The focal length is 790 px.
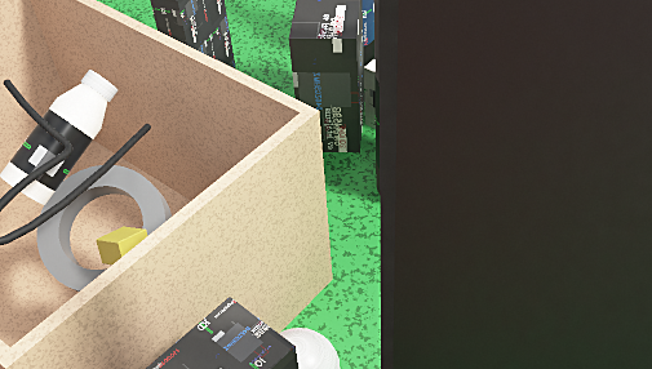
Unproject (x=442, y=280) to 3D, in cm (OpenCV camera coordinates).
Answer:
(7.0, 5.8, 46.9)

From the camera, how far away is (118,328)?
21.61 inches

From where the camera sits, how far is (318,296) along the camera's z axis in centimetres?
77.7

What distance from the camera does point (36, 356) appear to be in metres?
0.496

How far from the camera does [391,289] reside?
19.39 inches

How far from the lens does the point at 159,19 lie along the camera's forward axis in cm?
90.5

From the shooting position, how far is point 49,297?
79.0 cm

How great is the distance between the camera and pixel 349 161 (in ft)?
2.983

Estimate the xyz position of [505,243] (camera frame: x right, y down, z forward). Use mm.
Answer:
(98, 32, 428)

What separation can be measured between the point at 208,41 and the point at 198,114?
240 mm

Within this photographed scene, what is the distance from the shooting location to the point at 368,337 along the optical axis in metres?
0.739

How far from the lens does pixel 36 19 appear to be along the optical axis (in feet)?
2.803

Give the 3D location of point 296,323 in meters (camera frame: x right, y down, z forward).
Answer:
(-0.028, 0.134, 0.755)
